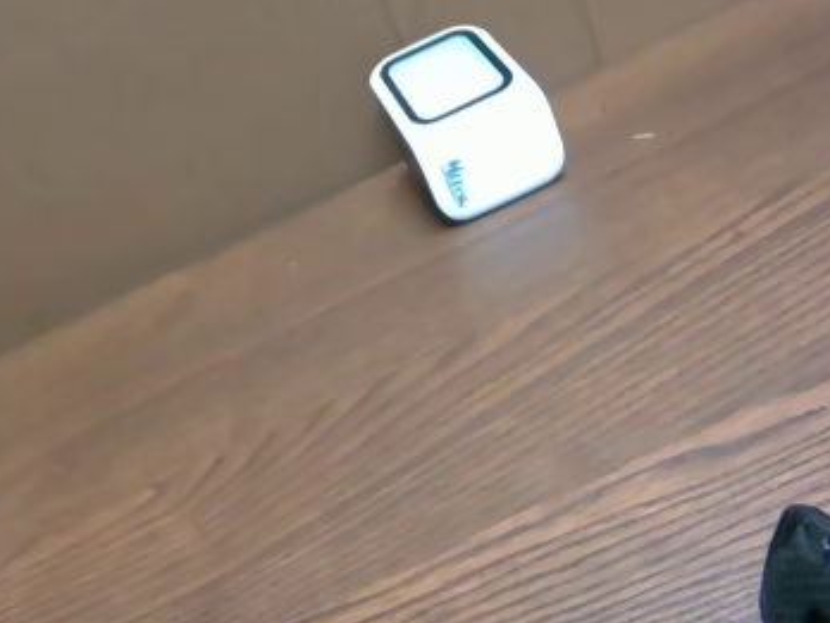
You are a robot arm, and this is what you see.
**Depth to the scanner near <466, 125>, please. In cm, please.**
approx. 48.5 centimetres

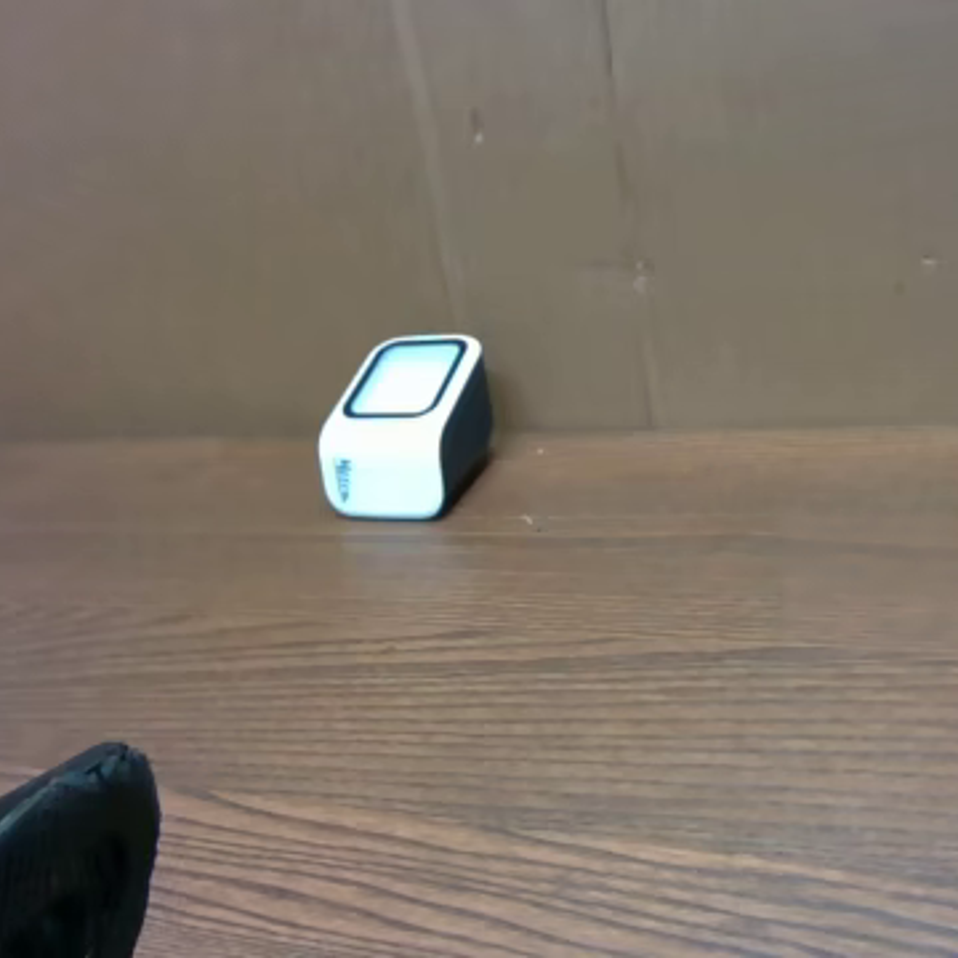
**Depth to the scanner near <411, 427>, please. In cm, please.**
approx. 55.3 centimetres

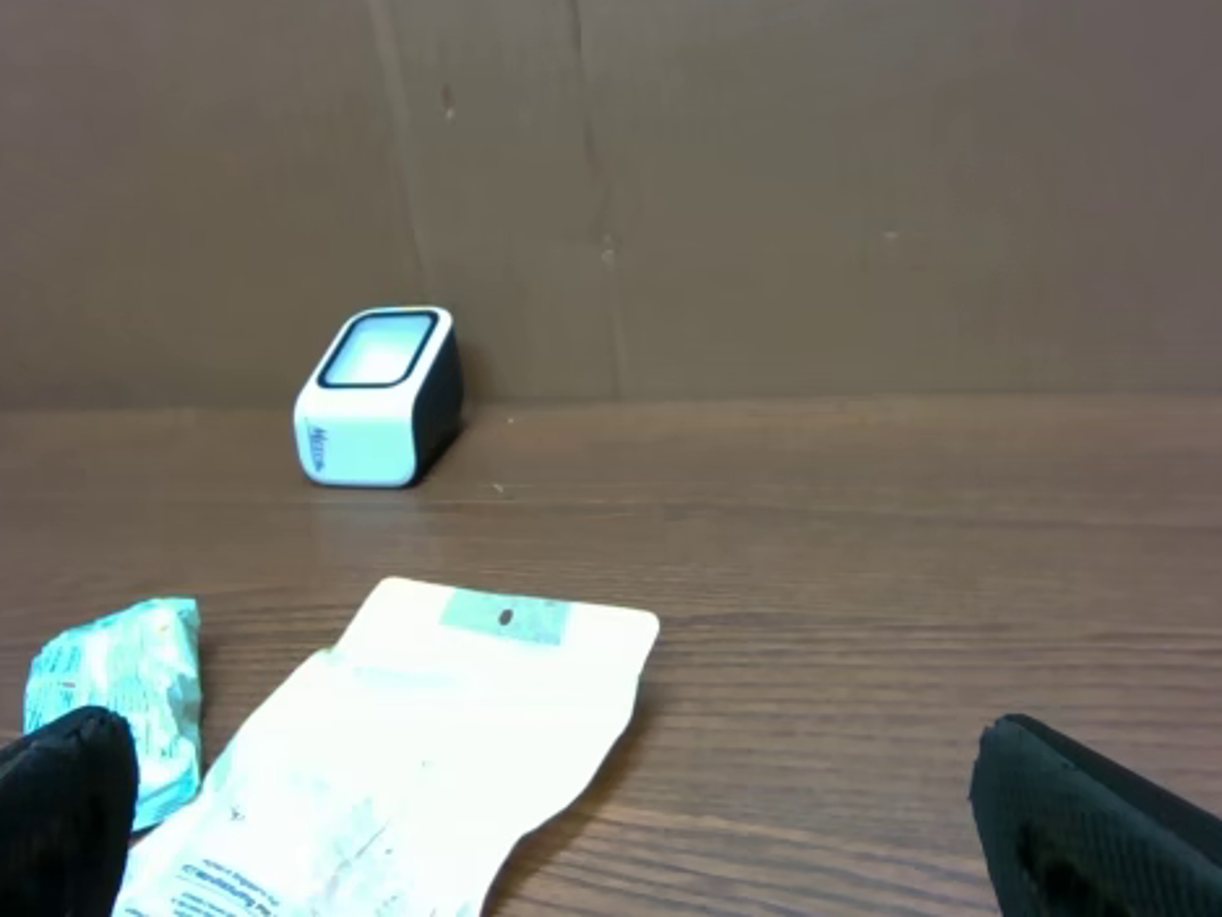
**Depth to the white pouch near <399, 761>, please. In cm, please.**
approx. 31.5 centimetres

